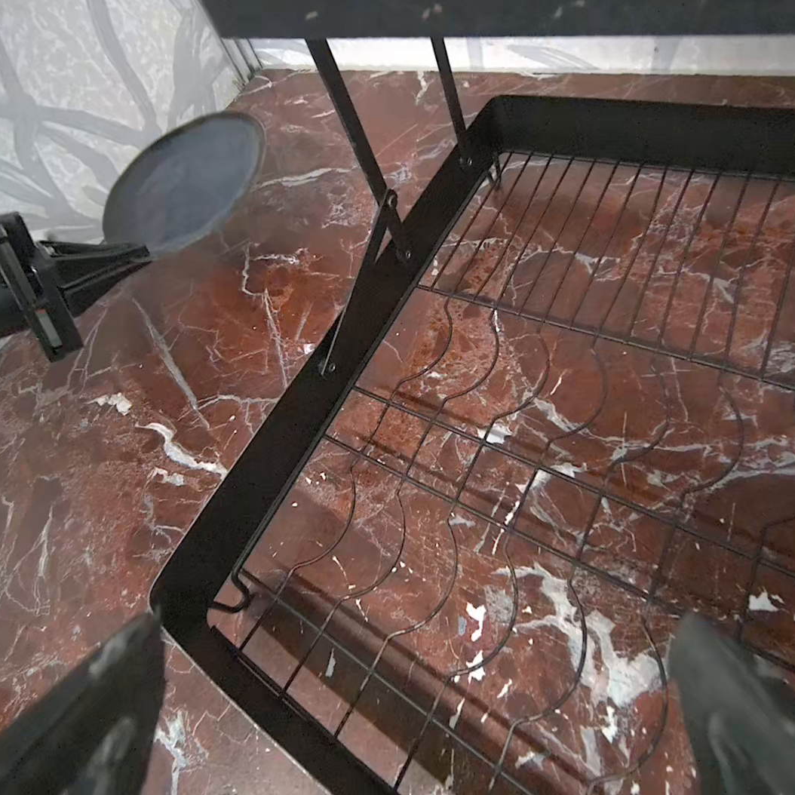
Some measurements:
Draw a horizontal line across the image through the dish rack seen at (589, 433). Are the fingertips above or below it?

Below

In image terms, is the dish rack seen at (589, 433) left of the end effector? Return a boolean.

False

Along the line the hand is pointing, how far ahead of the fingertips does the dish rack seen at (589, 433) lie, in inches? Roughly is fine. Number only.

8

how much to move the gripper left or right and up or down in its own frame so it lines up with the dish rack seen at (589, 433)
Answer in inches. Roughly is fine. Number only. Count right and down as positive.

[4, 4]

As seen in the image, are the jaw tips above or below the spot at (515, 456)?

Below

